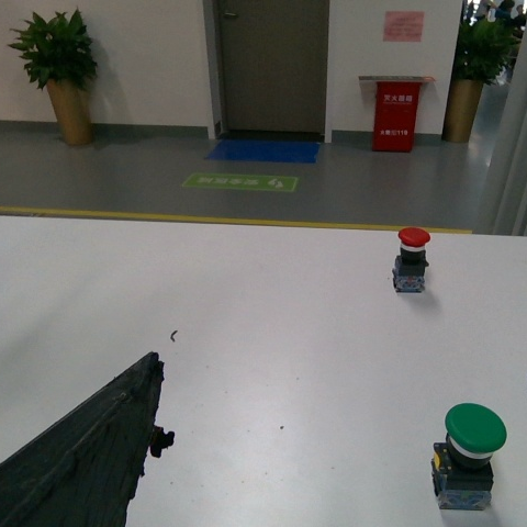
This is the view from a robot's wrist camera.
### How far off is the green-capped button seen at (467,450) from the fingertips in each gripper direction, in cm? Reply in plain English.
9.3 cm to the right, 16.2 cm down and 10.0 cm forward to reach the green-capped button seen at (467,450).

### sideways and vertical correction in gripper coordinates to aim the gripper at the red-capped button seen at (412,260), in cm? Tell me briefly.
Move 12.0 cm to the right and 18.1 cm down.

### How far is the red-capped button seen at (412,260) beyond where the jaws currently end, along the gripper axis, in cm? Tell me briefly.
Around 37.5 cm to go.

